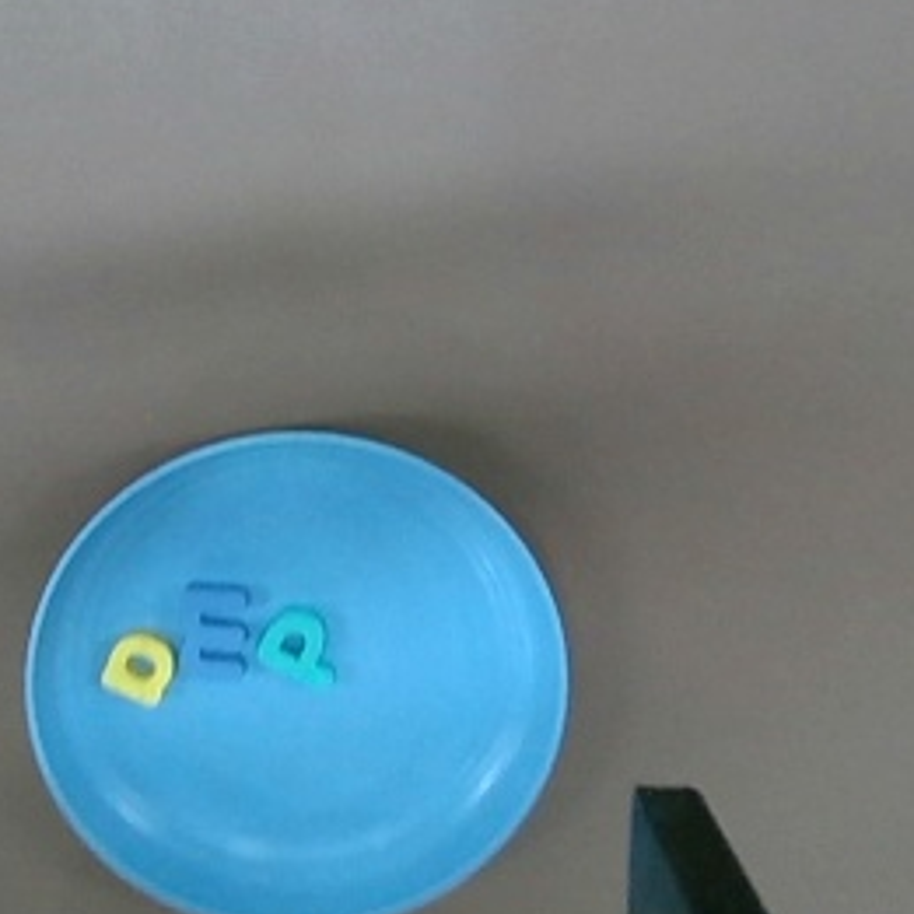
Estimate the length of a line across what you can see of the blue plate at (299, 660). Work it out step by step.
Actual size ~ 19.6 cm
Edge pixels: (26, 682), (565, 682)
Size in pixels = 565 - 26 = 539 px
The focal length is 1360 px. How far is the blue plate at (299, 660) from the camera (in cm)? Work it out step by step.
Distance = focal length * actual size / size in pixels = 1360 * 19.6 / 539 = 49.5 cm
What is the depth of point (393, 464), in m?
0.48
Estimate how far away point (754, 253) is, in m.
0.49
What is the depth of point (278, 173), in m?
0.48
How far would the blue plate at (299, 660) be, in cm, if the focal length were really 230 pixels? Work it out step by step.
Distance = focal length * actual size / size in pixels = 230 * 19.6 / 539 = 8.4 cm
